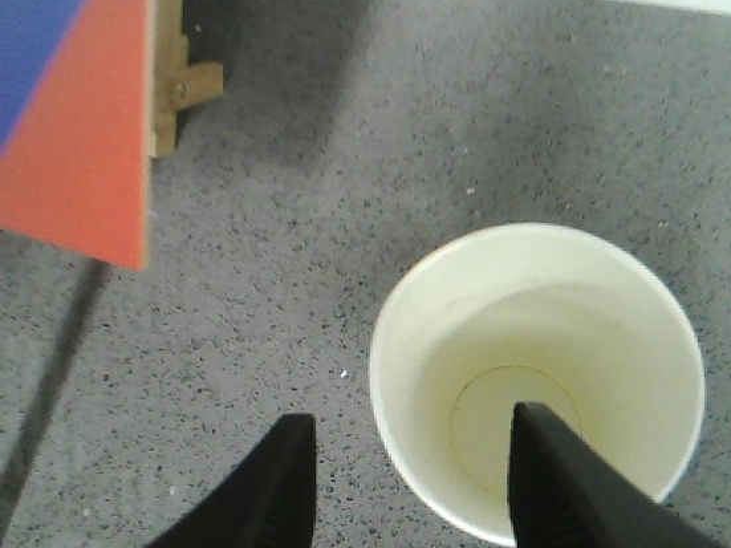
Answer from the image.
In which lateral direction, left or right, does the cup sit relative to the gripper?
right
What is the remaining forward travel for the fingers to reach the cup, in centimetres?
10.7
